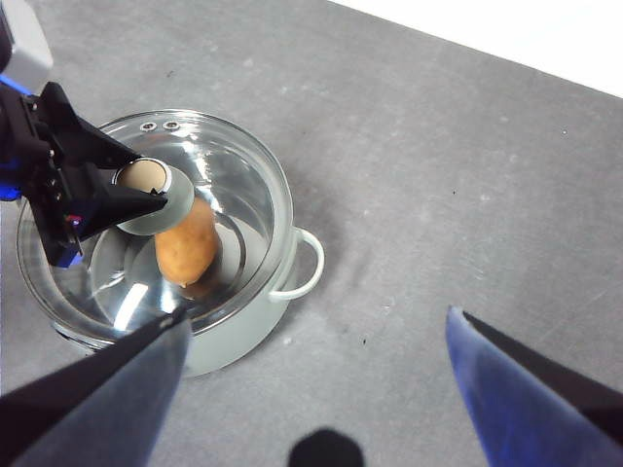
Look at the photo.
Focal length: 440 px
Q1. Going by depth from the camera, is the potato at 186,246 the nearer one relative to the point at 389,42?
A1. yes

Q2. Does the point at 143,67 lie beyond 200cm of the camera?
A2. no

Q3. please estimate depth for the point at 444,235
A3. That's 55cm.

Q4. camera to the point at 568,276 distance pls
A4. The depth is 53cm.

